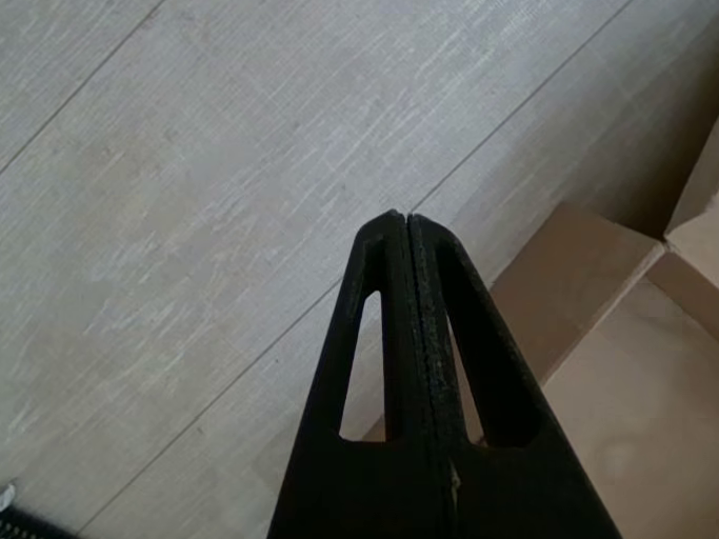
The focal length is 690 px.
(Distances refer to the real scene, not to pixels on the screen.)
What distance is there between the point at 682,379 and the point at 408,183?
0.263 meters

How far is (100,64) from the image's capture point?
399 mm

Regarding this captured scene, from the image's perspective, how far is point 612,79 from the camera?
439mm

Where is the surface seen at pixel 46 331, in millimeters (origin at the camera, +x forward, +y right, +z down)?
(450, -209, 41)

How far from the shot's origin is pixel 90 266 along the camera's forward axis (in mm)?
439

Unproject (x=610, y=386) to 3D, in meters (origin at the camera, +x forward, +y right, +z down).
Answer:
(0.511, 0.187, 0.088)

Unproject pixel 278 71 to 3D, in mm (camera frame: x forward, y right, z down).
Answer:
(412, -49, -120)

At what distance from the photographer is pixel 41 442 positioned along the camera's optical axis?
476 millimetres

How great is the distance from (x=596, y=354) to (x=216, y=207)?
11.40 inches

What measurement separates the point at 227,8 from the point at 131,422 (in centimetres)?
28.6

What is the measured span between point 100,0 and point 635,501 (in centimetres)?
52.9

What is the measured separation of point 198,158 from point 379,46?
0.429 feet

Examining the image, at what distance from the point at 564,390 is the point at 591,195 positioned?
14.5 cm

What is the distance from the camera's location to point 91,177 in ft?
1.379

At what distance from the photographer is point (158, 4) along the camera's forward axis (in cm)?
39.2

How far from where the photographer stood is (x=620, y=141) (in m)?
0.453

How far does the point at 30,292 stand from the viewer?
0.440 m

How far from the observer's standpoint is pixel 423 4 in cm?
41.0

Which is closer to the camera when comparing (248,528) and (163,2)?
(163,2)
